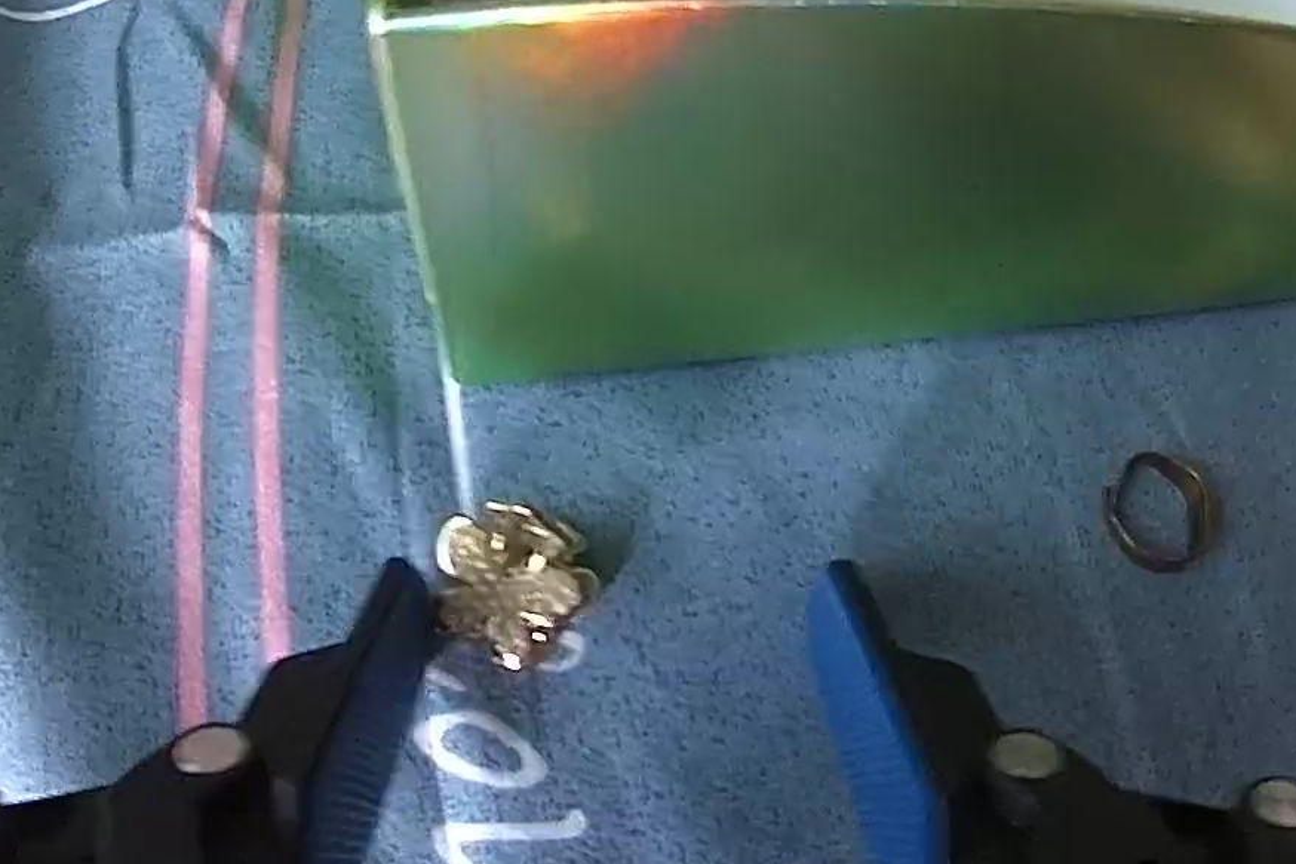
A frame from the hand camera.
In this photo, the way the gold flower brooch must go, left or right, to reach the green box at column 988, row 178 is right.
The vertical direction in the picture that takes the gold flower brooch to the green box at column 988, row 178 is up.
